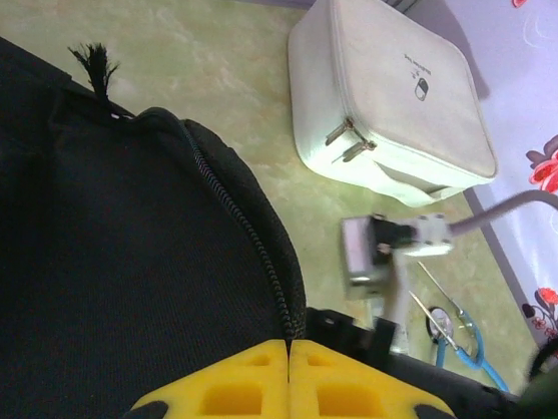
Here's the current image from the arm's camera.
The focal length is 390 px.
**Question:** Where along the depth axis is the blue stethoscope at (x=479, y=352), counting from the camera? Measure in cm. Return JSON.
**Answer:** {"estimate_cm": 48.3}

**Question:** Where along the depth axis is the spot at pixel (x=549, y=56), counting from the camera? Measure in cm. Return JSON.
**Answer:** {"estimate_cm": 54.0}

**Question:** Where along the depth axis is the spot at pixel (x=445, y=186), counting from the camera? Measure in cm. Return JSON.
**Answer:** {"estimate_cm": 47.5}

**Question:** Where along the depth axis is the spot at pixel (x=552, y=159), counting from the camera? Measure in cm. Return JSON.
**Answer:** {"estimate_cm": 56.3}

